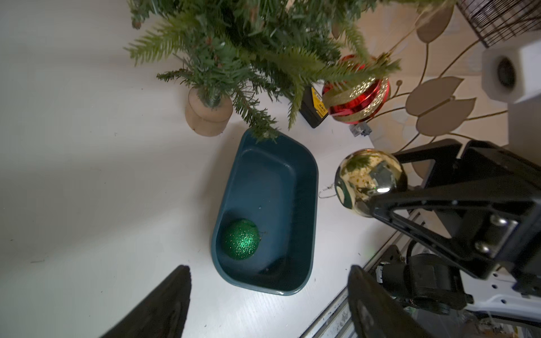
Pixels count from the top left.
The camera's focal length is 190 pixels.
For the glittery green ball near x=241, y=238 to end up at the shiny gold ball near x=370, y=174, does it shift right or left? Right
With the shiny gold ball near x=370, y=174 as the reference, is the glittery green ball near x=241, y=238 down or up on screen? Down
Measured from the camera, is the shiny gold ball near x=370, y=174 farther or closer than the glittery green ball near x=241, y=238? Closer
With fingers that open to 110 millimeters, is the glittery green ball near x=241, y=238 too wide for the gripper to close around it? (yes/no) No
